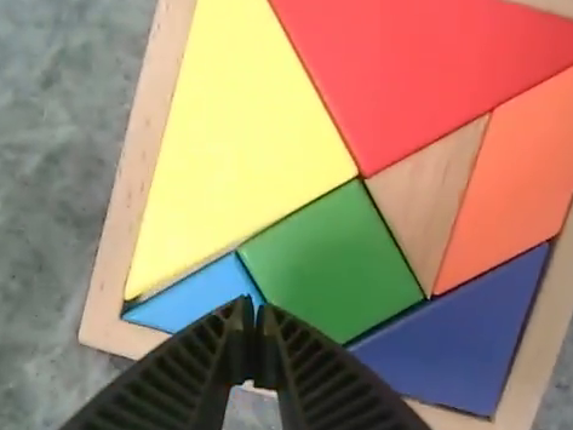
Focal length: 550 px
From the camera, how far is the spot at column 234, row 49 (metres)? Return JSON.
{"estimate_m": 0.145}
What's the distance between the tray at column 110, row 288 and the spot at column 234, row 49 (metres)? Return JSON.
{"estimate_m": 0.074}
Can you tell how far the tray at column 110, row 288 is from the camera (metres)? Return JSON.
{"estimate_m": 0.153}
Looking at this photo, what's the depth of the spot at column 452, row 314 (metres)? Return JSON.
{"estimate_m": 0.150}
